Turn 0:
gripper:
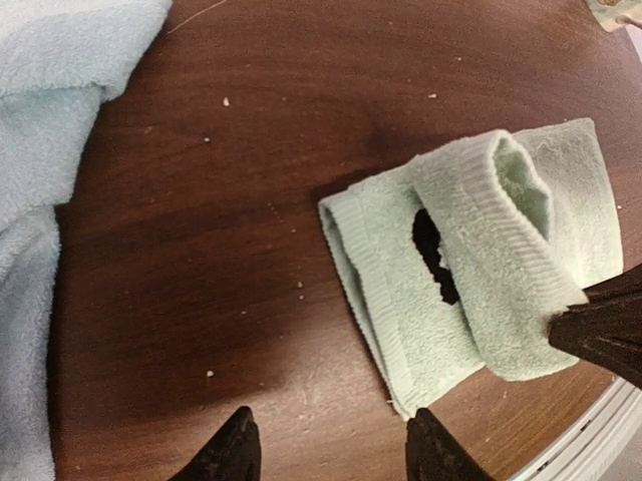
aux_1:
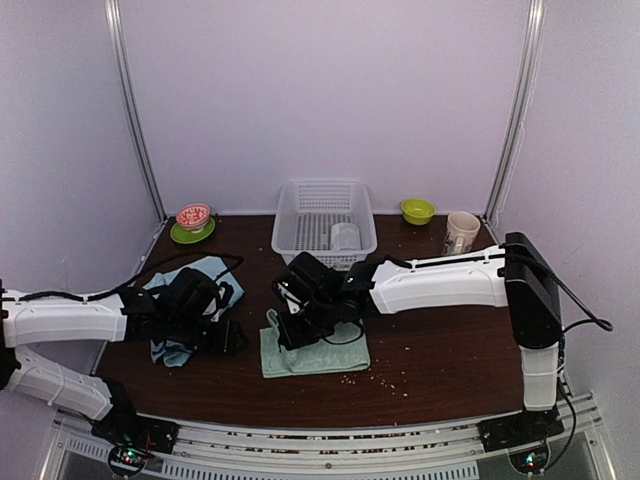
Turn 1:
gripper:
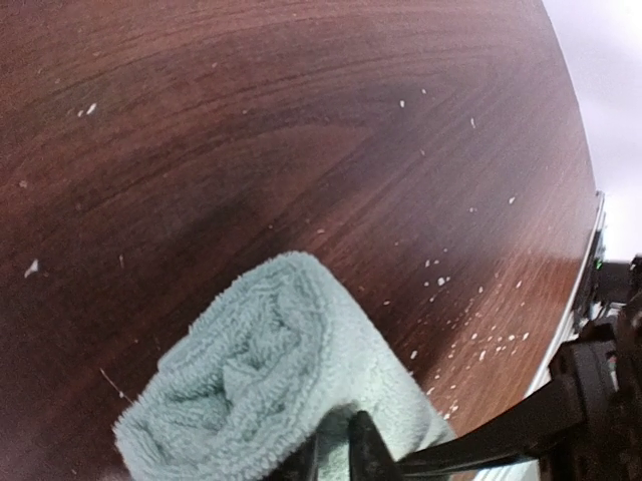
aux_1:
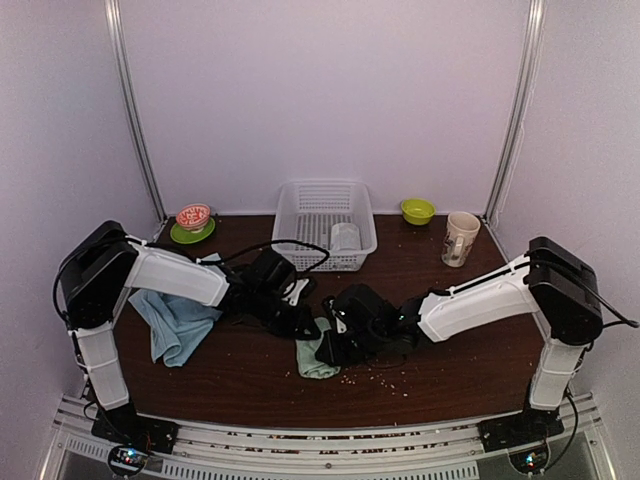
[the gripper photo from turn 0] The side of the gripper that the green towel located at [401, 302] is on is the right.
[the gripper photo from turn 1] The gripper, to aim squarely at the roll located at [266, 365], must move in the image up.
